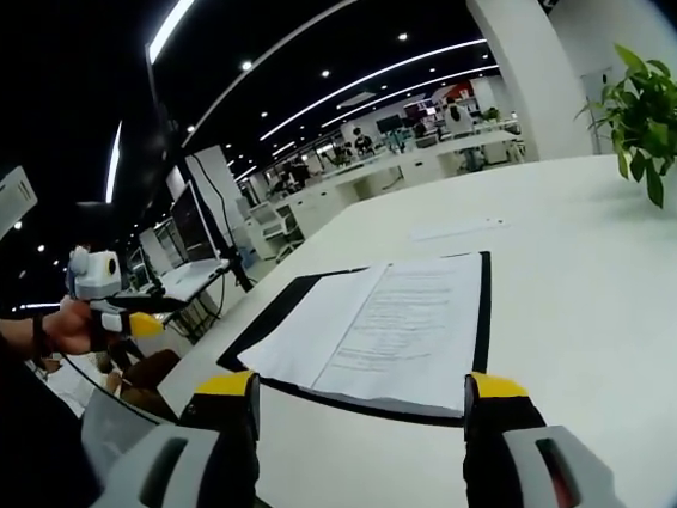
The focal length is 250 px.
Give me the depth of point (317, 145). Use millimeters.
It's roughly 5733 mm from the lens.

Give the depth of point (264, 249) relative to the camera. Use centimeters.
I'd estimate 377 cm.

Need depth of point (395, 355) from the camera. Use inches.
11 in from the camera.

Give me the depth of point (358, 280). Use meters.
Looks like 0.51 m.

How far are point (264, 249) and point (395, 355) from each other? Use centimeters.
Estimated: 370 cm.

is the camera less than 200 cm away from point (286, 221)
no

